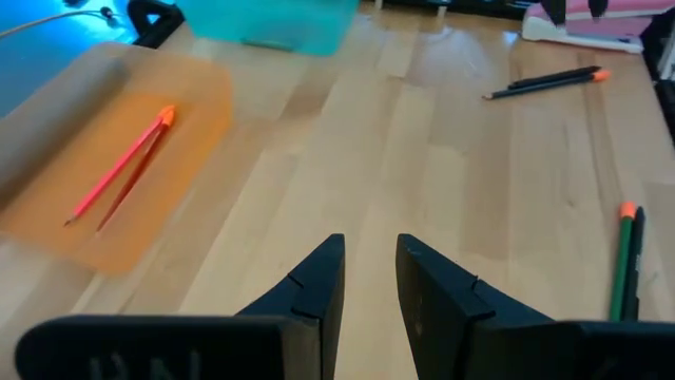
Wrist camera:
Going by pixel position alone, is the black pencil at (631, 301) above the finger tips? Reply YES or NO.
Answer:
NO.
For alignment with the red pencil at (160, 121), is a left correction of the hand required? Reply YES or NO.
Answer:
YES.
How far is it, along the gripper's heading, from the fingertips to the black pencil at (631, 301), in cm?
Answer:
15.1 centimetres.
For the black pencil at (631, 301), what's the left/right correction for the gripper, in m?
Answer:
Right 0.245 metres.
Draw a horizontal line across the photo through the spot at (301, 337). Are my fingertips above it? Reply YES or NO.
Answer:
YES.
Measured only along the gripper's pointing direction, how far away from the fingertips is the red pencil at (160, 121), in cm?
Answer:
33.6 centimetres.
